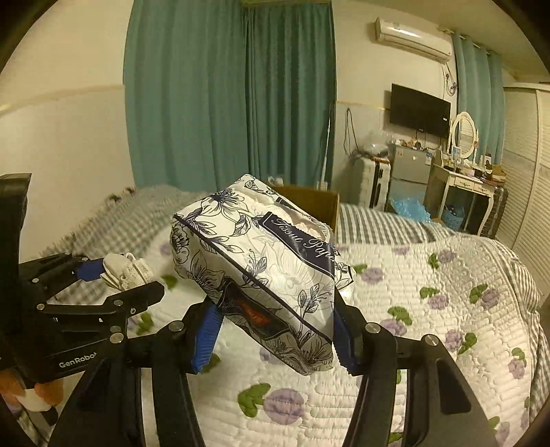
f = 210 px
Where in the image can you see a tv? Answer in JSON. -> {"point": [419, 110]}
